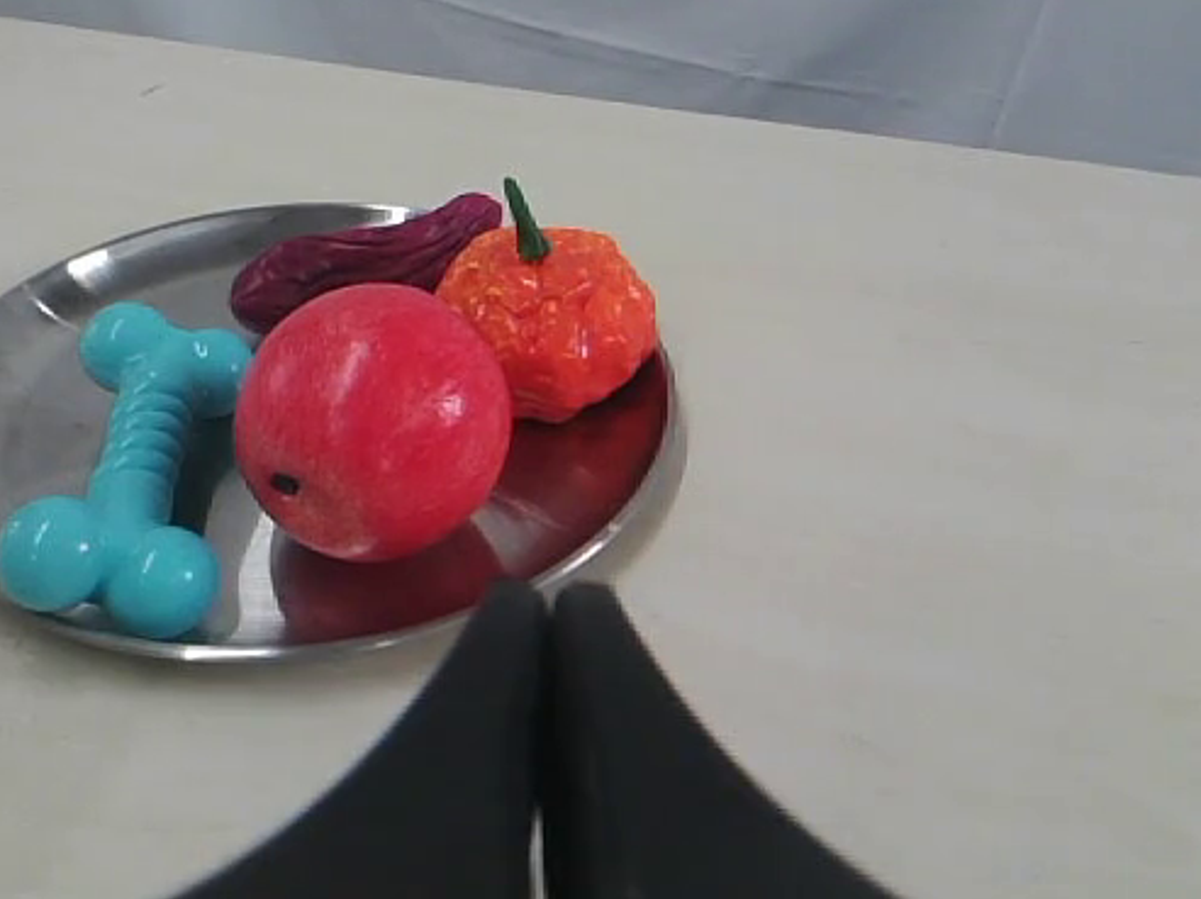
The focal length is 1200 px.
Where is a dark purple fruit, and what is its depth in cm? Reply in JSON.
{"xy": [364, 261], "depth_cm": 47.2}
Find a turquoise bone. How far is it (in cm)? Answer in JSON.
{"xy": [132, 478], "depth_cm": 35.9}
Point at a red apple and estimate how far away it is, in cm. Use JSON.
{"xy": [369, 422], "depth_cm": 32.6}
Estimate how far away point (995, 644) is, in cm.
35.4
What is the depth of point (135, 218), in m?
0.549
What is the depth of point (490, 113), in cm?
66.1
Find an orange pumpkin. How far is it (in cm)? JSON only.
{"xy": [549, 313], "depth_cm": 40.6}
